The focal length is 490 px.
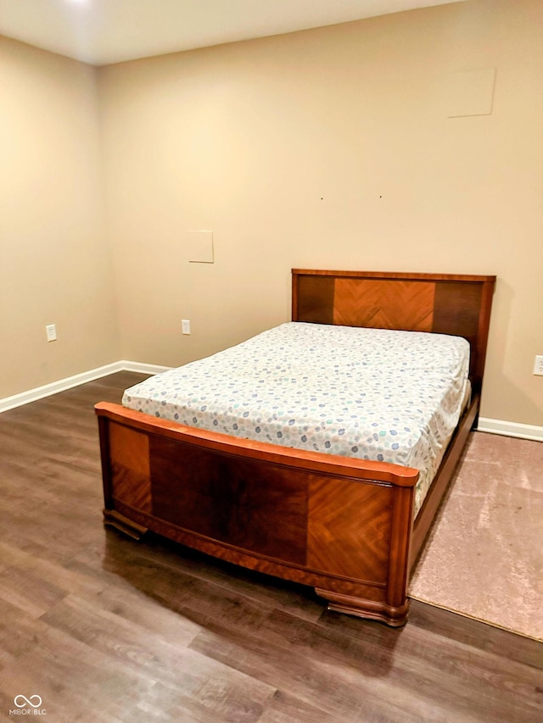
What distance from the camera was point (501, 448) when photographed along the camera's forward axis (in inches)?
110

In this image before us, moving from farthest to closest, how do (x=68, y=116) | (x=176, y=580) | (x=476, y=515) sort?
(x=68, y=116), (x=476, y=515), (x=176, y=580)

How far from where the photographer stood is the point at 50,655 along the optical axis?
1.44m

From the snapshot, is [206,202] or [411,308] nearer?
[411,308]

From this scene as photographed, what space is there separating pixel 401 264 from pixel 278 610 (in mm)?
2179

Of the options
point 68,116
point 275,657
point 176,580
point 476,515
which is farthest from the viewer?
point 68,116

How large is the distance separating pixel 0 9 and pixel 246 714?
3.48 m

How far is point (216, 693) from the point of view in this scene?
4.30ft

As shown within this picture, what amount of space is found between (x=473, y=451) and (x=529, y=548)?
0.89 metres

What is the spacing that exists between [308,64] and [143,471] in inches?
104

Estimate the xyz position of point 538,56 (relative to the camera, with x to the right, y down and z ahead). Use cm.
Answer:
(136, -156, 253)

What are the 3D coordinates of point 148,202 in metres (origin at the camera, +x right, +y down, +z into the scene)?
(-0.97, -1.24, 3.87)

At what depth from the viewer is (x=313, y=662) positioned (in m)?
1.41

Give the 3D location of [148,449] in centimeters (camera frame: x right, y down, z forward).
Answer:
(-45, 33, 182)

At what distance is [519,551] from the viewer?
1883 millimetres

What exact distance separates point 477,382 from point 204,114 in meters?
2.56

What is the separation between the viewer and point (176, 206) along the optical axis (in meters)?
3.75

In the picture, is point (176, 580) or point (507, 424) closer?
point (176, 580)

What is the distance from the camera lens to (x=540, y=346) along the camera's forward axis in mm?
2803

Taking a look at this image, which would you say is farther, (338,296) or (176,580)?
(338,296)

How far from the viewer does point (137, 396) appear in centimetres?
193

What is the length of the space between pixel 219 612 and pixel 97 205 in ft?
11.1

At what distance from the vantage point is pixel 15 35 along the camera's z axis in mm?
3074
